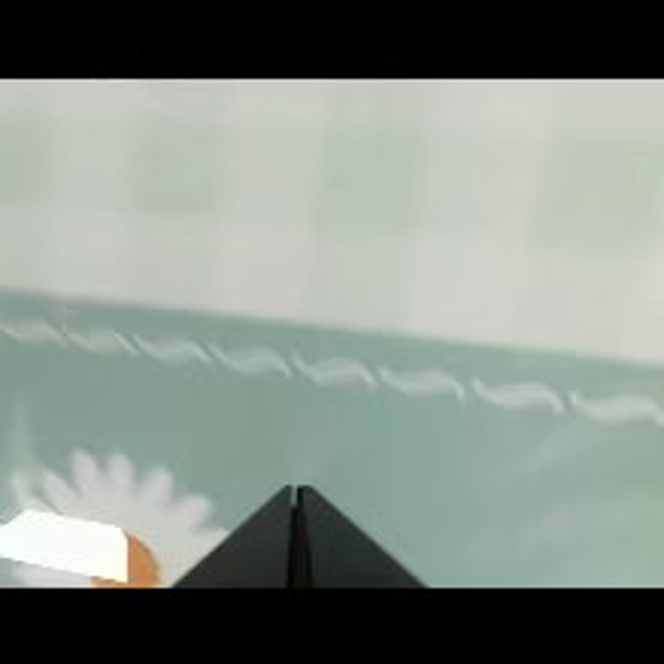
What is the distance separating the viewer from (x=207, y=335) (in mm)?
299

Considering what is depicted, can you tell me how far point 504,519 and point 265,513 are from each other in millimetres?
152

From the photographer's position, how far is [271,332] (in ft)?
0.959

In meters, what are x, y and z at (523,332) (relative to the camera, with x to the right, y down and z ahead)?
(0.072, 0.000, 0.270)

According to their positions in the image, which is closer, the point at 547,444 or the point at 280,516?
the point at 280,516

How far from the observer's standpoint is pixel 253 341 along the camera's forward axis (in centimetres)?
29.5

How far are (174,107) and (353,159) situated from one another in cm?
7.6

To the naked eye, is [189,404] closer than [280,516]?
No

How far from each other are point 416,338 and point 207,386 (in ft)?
0.310

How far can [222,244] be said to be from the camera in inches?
11.39

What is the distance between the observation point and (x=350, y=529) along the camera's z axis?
0.158 meters

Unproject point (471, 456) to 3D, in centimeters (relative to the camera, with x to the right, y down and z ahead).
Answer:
(5.7, 5.1, 28.5)

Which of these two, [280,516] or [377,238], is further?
[377,238]

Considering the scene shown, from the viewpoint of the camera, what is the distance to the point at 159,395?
1.019ft

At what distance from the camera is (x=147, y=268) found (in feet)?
0.980

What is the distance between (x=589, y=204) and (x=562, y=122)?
0.030 meters

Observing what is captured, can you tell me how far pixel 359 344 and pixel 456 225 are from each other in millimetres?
60

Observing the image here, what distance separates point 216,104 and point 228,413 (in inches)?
5.08

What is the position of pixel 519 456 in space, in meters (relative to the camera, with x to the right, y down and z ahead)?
(0.075, 0.050, 0.281)

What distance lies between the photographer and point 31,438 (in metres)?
0.332

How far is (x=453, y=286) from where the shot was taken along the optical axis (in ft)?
0.893
